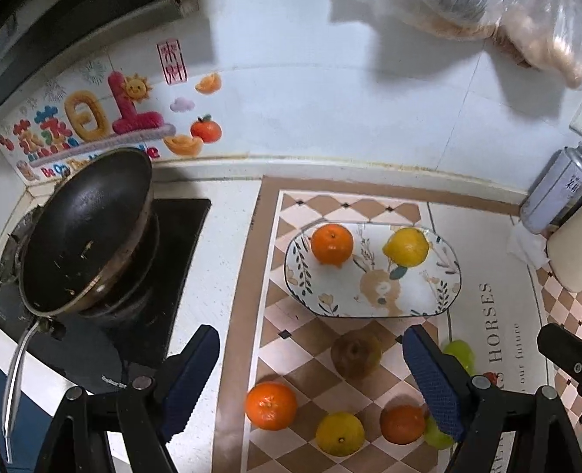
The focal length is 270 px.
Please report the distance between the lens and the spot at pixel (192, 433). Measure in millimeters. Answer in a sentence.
The range from the camera to the spot at pixel (192, 433) is 272 mm.
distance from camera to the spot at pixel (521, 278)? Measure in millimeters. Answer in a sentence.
The camera is separated from the spot at pixel (521, 278) by 364 mm.
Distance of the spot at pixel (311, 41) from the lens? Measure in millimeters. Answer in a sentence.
Measured from the camera, the spot at pixel (311, 41) is 299 mm away.
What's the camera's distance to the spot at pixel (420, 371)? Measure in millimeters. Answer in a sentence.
The distance between the lens and the spot at pixel (420, 371) is 87 mm.
